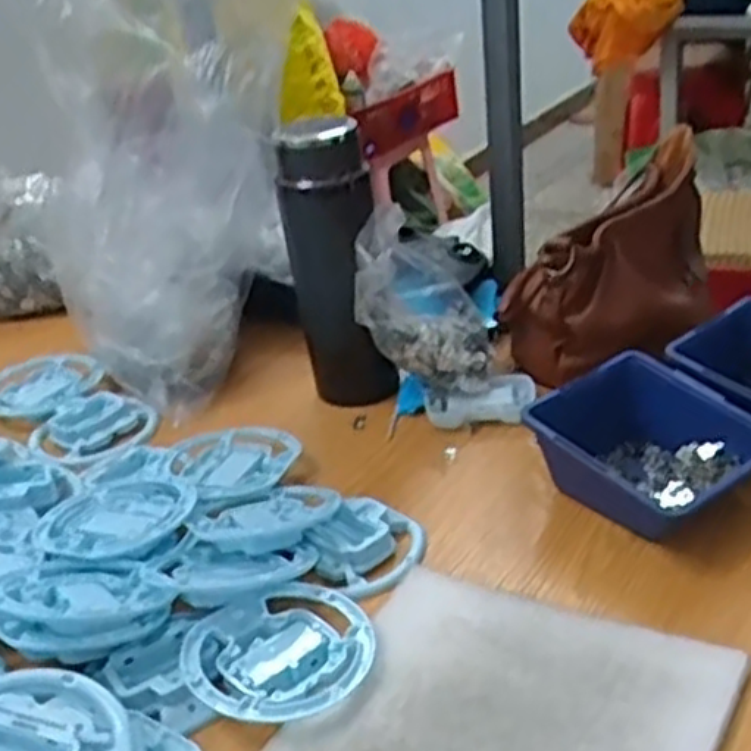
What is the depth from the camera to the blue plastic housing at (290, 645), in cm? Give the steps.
Edge pixels: (180, 654), (376, 654)
Actual size across the line of sight ≈ 11.3 cm
Apparent size = 376 - 180 = 196 px
Focal length ≈ 930 px
Depth = focal length * actual size / apparent size = 930 * 11.3 / 196 = 53.6 cm
